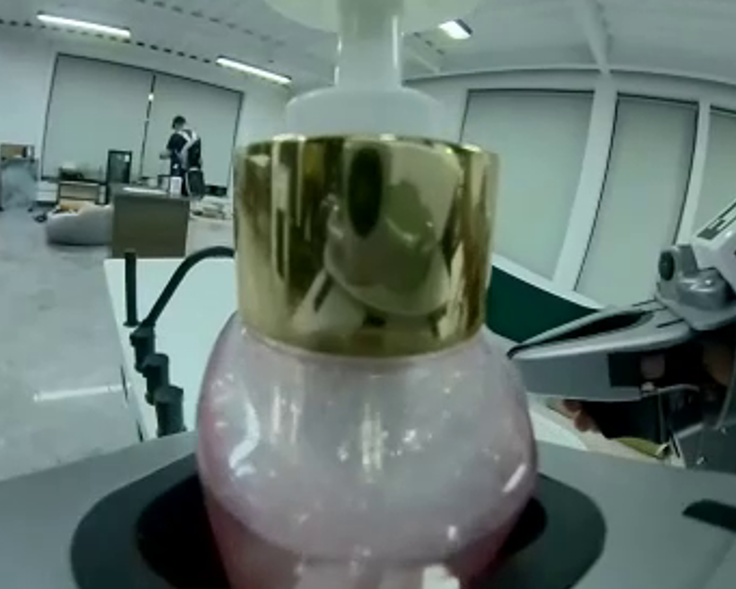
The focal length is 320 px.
| depth at the point at (549, 212) | 3.20 m |
| the point at (197, 26) depth value | 2.95 m |
| closest between the point at (294, 37) and the point at (37, 344) | The point at (37, 344) |
| estimated 3D distance, the point at (59, 165) to the point at (63, 171) | 0.13 m |
| distance the point at (549, 212) to the point at (294, 37) | 3.76 m |
| the point at (63, 171) depth value | 3.48 m |
| the point at (59, 165) camera range | 3.41 m |
